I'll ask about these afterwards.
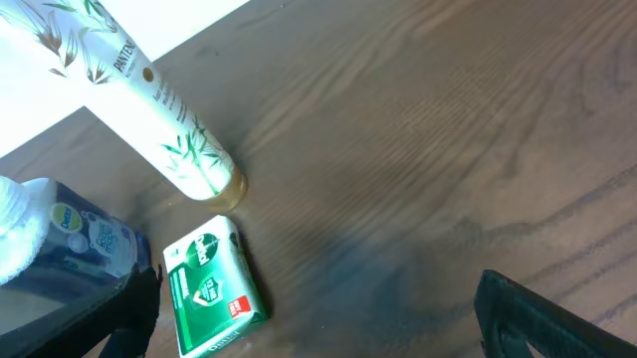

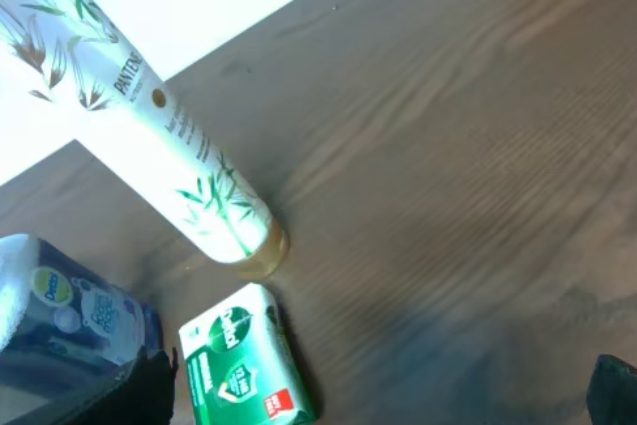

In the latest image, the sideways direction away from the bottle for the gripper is right.
